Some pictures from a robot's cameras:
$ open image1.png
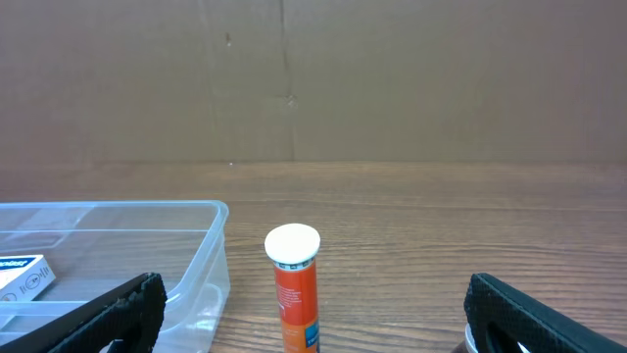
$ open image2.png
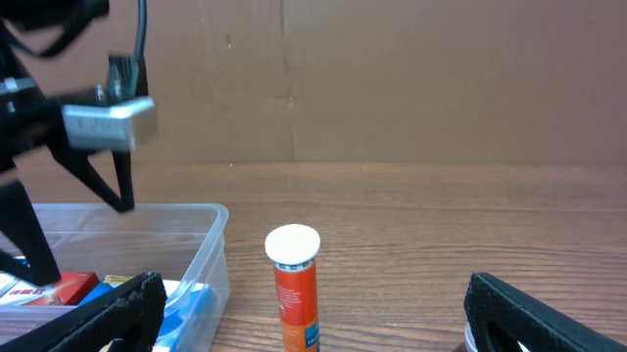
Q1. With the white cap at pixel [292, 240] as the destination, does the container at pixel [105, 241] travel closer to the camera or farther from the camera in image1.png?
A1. closer

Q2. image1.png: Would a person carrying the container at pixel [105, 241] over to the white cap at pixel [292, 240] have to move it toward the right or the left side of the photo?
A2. right

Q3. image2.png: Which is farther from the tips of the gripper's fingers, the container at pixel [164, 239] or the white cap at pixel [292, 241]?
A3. container

